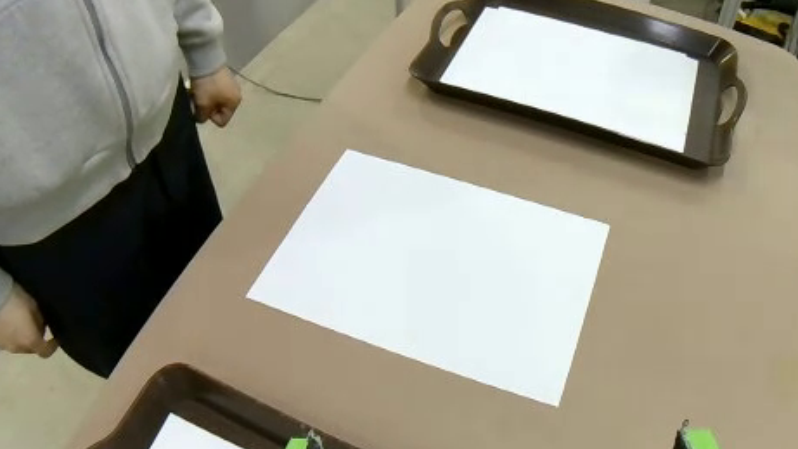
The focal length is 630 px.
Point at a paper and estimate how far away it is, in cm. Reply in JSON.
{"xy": [457, 276], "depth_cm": 57.7}
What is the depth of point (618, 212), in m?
0.639
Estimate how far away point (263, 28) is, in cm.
221.8
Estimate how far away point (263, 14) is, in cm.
220.7
